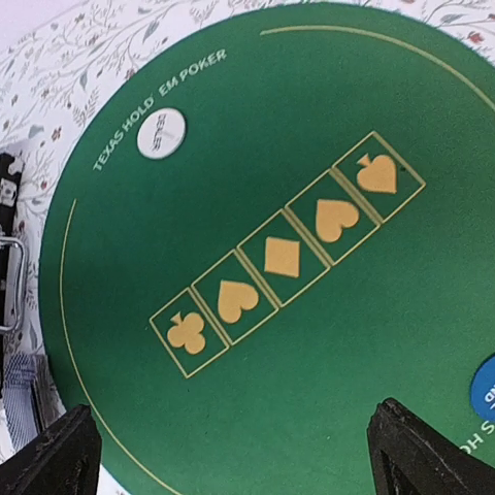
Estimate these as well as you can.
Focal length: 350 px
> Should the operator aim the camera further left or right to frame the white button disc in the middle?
left
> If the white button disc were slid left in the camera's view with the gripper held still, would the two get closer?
no
